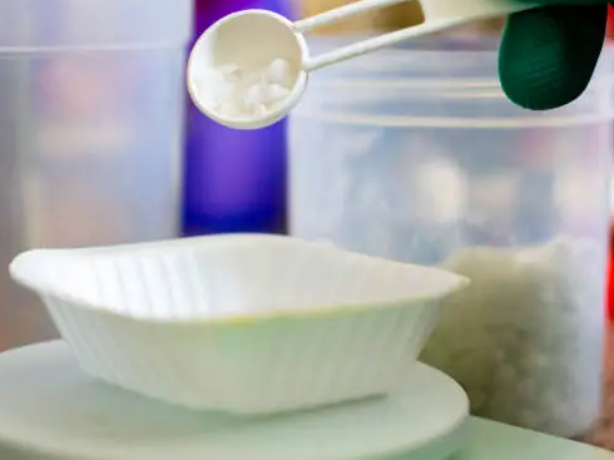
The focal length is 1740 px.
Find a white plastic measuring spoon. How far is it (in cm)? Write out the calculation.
Location: (290, 39)
Edges: (187, 79), (530, 4)
Apparent size = √((530 - 187)² + (79 - 4)²) = 351 px
Physical size ≈ 8.4 cm
Depth = focal length × physical size / apparent size = 1740 × 8.4 / 351 = 41.6 cm
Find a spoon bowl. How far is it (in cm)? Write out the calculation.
Location: (248, 57)
Edges: (189, 93), (302, 34)
Apparent size = √((302 - 189)² + (93 - 34)²) = 127 px
Physical size ≈ 3.1 cm
Depth = focal length × physical size / apparent size = 1740 × 3.1 / 127 = 42.5 cm
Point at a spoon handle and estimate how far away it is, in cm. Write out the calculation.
Location: (434, 6)
Edges: (298, 31), (531, 4)
Apparent size = √((531 - 298)² + (31 - 4)²) = 235 px
Physical size ≈ 5.5 cm
Depth = focal length × physical size / apparent size = 1740 × 5.5 / 235 = 40.7 cm
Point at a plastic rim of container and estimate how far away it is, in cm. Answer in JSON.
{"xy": [445, 84], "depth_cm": 49.4}
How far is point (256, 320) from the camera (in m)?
0.392
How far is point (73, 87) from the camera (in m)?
0.511
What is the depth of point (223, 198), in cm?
56.1
